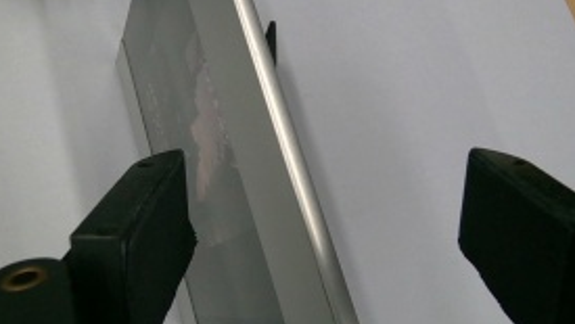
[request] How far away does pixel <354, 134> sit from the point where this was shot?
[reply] 29.0 centimeters
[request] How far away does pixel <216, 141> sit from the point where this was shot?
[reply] 15.7 centimeters
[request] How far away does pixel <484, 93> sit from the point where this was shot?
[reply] 32.1 centimeters
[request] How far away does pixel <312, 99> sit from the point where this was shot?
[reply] 28.8 centimeters
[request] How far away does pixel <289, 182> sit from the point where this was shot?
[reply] 11.4 centimeters
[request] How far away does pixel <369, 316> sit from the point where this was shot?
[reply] 26.6 centimeters
